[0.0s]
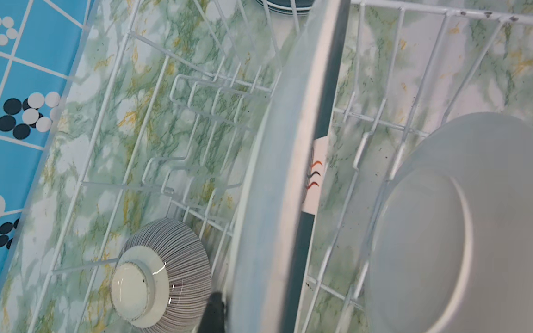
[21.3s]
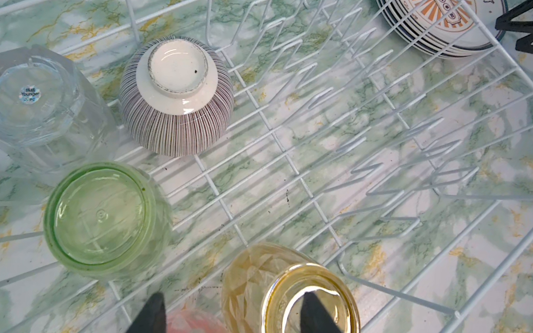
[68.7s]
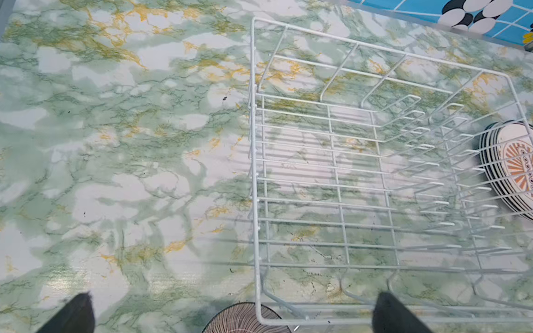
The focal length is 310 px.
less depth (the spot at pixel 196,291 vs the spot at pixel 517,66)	the spot at pixel 196,291
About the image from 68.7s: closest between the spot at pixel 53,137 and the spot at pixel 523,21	the spot at pixel 53,137
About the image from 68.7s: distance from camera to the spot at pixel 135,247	0.370 m
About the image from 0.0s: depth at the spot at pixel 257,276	0.068 m
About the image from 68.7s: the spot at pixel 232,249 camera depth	0.413 m
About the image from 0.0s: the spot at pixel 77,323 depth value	0.422 m
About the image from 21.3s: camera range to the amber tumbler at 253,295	0.218 m
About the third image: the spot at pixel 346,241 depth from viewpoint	0.475 m
